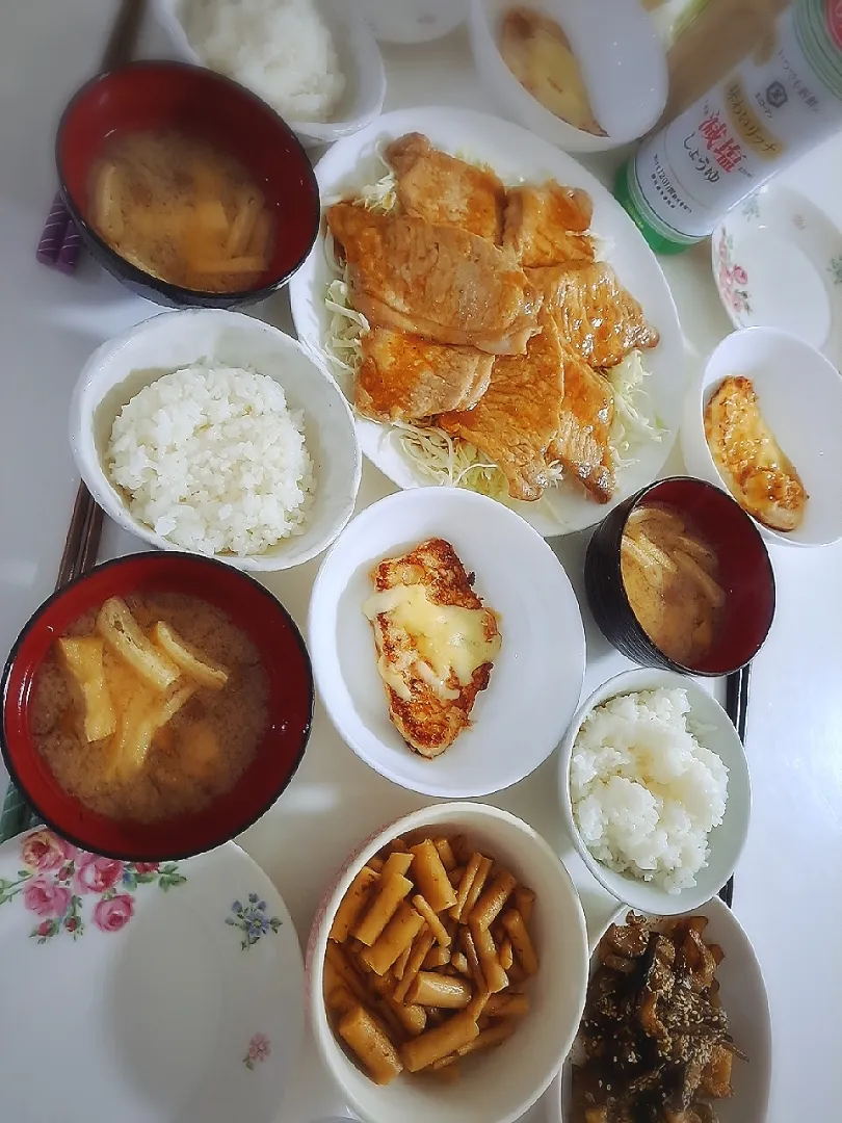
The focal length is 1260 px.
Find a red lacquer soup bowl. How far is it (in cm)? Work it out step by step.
Pixel: (206, 123)
Edge pixels: (73, 98), (316, 235)
Size in pixels = √((316 - 73)² + (235 - 98)²) = 279 px
Actual size ≈ 12.3 cm
Distance from the camera = focal length · actual size / size in pixels = 1260 · 12.3 / 279 = 55.5 cm
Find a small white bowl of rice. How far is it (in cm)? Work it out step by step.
Pixel: (215, 439)
Edge pixels: (83, 372), (352, 508)
Size in pixels = √((352 - 83)² + (508 - 372)²) = 301 px
Actual size ≈ 12.9 cm
Distance from the camera = focal length · actual size / size in pixels = 1260 · 12.9 / 301 = 54.0 cm
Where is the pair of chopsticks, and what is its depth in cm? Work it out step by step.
Pixel: (740, 721)
Edge pixels: (729, 908), (746, 662)
Size in pixels = √((746 - 729)² + (908 - 662)²) = 247 px
Actual size ≈ 12.9 cm
Distance from the camera = focal length · actual size / size in pixels = 1260 · 12.9 / 247 = 65.8 cm
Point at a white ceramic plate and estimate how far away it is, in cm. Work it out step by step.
Pixel: (512, 168)
Edge pixels: (370, 125), (657, 472)
Size in pixels = √((657 - 370)² + (472 - 125)²) = 450 px
Actual size ≈ 23.2 cm
Distance from the camera = focal length · actual size / size in pixels = 1260 · 23.2 / 450 = 65.0 cm
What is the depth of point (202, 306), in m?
0.53
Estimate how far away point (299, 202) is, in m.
0.57
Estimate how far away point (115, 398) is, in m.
0.53
